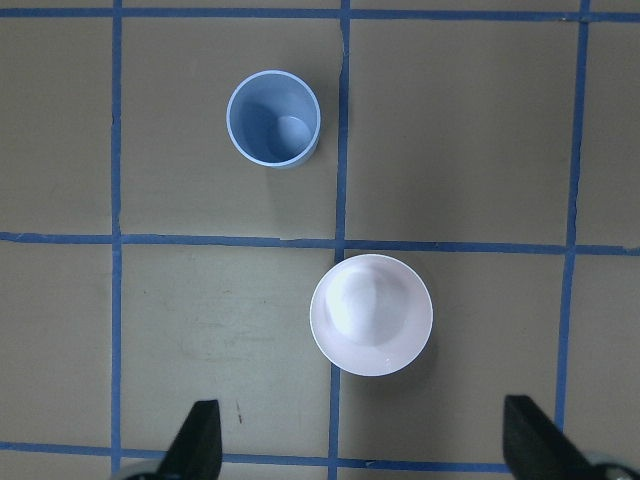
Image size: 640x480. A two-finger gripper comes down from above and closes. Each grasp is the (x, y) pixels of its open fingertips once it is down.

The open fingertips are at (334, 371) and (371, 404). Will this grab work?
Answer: No

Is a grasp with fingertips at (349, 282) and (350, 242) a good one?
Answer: Yes

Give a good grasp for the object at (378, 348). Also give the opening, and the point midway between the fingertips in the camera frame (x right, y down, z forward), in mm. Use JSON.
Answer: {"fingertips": [[384, 322], [419, 357]], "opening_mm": 51, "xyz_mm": [80, 100, 470]}

